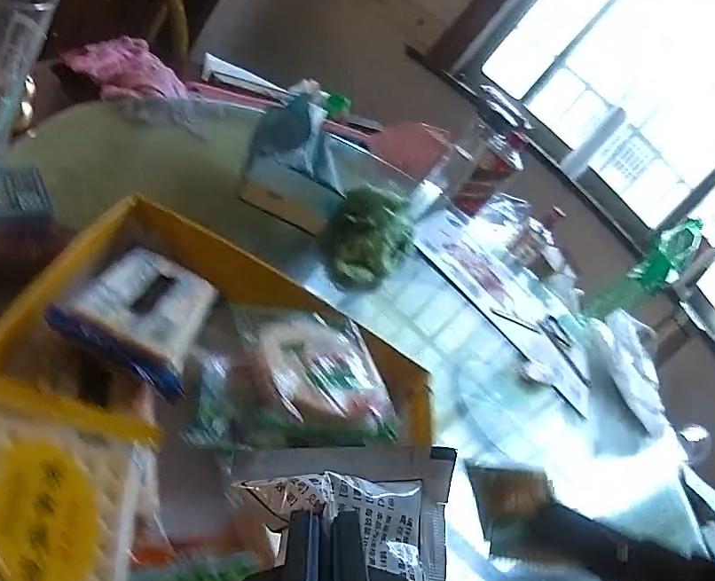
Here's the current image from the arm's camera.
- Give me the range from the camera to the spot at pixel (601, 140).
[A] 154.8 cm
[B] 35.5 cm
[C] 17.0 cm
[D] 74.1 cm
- [A] 154.8 cm
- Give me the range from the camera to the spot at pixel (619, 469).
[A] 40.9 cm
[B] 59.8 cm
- [B] 59.8 cm
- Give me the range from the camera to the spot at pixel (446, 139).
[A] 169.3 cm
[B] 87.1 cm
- [B] 87.1 cm
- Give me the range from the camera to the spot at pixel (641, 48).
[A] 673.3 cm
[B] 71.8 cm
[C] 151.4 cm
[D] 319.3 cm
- [C] 151.4 cm
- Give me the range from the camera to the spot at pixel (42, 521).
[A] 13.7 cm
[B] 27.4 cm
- [A] 13.7 cm
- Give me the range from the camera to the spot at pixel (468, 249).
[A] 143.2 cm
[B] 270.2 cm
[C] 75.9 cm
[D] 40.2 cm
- [C] 75.9 cm
